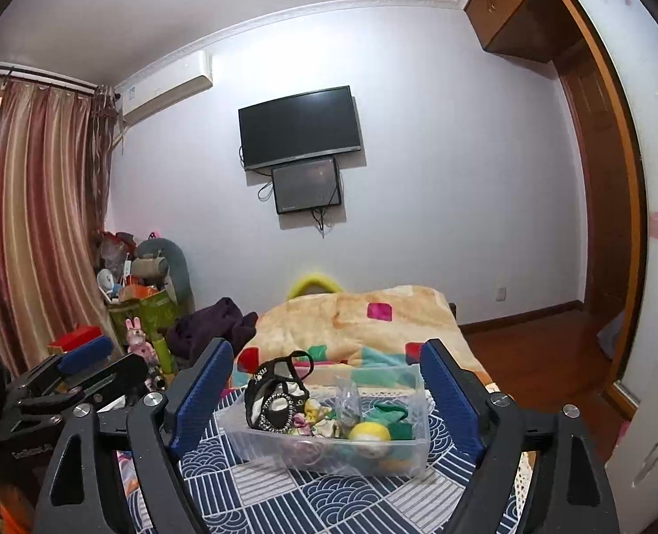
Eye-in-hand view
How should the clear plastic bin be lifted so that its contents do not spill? Keep it level, supporting both sides.
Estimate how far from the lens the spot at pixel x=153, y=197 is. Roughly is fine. Its depth is about 1.7 meters.
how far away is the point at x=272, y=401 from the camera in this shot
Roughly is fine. The point at x=272, y=401 sits about 0.3 meters away.
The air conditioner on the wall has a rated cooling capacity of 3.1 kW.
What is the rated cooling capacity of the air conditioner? 3.1 kW
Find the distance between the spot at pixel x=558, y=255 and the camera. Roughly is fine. About 1.5 meters from the camera.
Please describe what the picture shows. A room with a wall-mounted screen and an air conditioner is seen beyond dark gripper arms with blue pads, with a clear plastic bin of assorted items on a blue and white patterned cloth in front of a colourful blanket.
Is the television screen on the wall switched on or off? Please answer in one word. Off
